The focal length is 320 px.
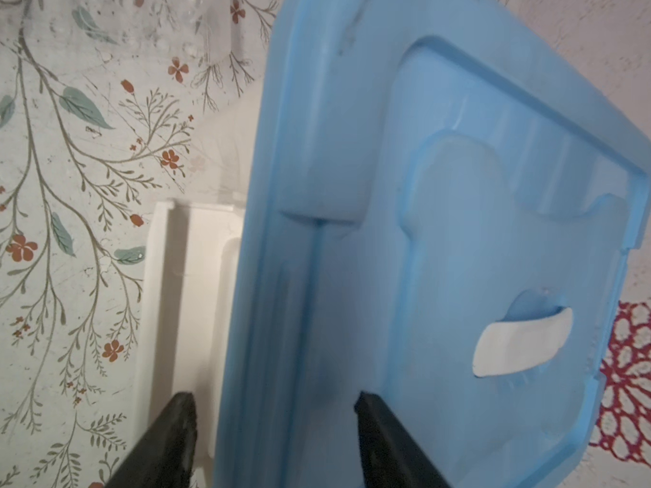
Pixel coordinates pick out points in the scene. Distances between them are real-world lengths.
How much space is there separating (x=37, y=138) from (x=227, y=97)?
0.127 metres

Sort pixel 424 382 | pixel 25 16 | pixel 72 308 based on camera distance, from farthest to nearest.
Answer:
1. pixel 72 308
2. pixel 25 16
3. pixel 424 382

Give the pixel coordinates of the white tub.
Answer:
[177, 298]

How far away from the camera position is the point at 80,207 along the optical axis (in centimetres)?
18.4

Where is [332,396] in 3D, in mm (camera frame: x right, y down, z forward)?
(1, 42, 99)

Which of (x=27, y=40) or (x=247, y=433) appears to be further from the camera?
(x=27, y=40)

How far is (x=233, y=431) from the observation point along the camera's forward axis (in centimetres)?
8.4

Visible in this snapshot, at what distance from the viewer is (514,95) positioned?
12.8 cm

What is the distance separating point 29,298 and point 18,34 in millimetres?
144

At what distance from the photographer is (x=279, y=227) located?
7.7 cm

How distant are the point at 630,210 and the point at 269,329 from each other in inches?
10.64

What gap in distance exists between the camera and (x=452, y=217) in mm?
119

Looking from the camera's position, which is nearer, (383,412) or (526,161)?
(383,412)

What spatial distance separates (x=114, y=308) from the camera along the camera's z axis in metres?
0.210

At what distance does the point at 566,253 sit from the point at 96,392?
0.307 meters

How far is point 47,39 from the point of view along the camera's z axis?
158 millimetres

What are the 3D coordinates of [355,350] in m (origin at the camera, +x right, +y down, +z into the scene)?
(0.008, 0.030, 0.101)

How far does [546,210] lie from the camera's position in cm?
16.9

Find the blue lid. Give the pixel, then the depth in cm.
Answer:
(443, 198), 11.3 cm
